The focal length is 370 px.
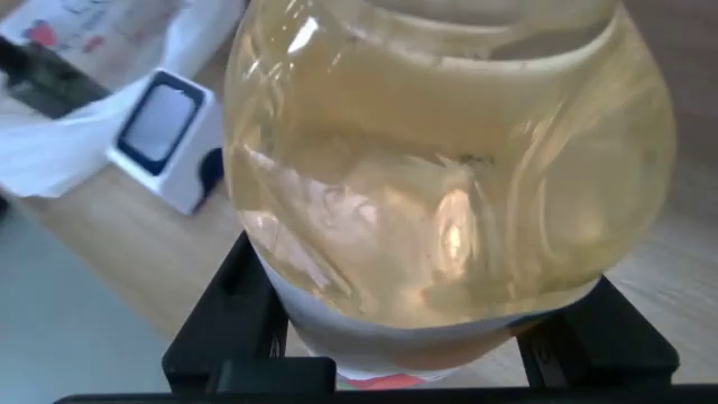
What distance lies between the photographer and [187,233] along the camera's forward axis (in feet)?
1.187

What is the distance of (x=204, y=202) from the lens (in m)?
0.373

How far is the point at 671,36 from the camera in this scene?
0.308 metres

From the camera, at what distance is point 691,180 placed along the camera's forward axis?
261 millimetres

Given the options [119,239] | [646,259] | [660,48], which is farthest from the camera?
[119,239]

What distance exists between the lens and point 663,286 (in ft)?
0.790

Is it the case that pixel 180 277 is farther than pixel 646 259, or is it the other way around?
pixel 180 277

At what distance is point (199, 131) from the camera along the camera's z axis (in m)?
0.330

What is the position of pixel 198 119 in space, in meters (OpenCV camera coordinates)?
(-0.144, -0.072, 0.328)

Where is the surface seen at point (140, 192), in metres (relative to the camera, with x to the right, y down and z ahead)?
(-0.241, -0.008, 0.403)

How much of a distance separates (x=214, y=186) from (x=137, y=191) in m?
0.106

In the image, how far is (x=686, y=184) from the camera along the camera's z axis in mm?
261

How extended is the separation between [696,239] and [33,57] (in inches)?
23.52

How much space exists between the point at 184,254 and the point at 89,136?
0.177 metres

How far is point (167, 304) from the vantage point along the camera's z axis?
0.335 m

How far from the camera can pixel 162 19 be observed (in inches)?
18.98

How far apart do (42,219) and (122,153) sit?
186 millimetres

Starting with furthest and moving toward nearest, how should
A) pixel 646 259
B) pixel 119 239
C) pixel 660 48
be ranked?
1. pixel 119 239
2. pixel 660 48
3. pixel 646 259

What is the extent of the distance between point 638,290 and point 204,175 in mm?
364

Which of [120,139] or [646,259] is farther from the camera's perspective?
[120,139]

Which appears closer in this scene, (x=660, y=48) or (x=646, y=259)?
(x=646, y=259)

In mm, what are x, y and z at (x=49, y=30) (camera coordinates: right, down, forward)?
(-362, -198, 426)

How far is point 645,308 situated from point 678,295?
2.1 centimetres
